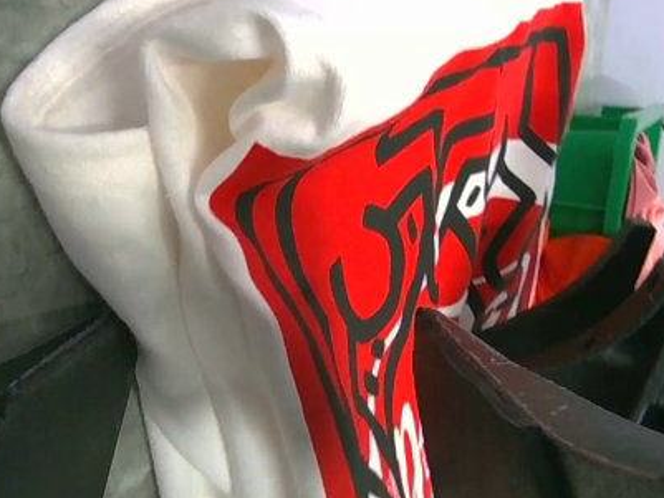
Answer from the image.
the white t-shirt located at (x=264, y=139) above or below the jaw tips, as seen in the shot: above
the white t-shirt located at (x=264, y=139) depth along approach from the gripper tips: 1.0 centimeters
